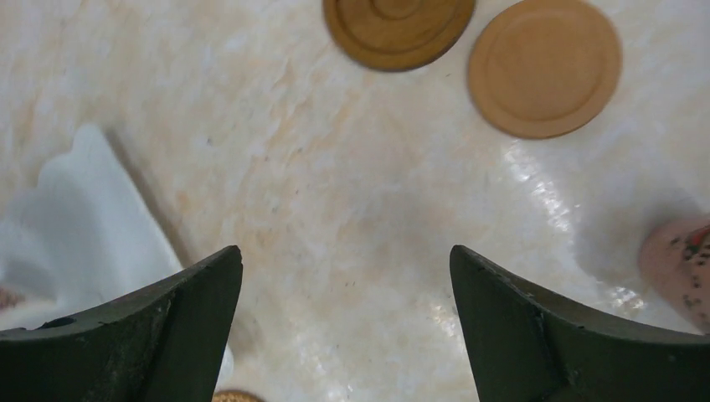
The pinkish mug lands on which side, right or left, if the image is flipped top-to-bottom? Right.
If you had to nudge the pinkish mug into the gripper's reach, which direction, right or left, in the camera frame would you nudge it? Left.
